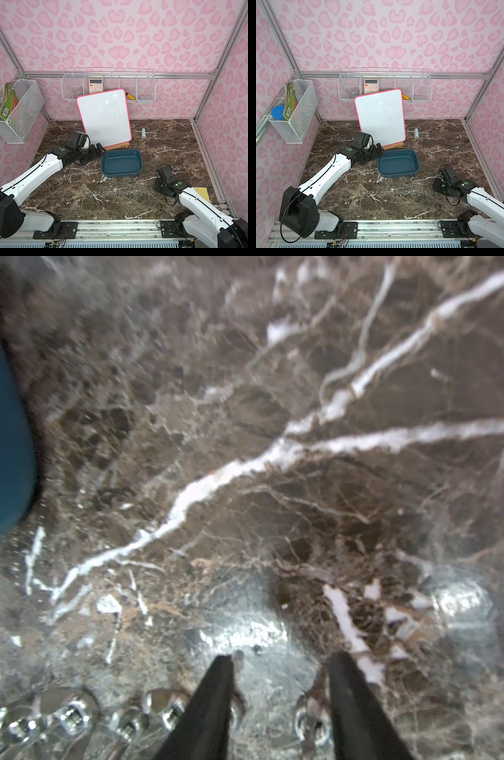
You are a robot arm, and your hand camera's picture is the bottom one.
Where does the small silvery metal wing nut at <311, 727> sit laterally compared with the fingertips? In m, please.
Right: 0.014 m.
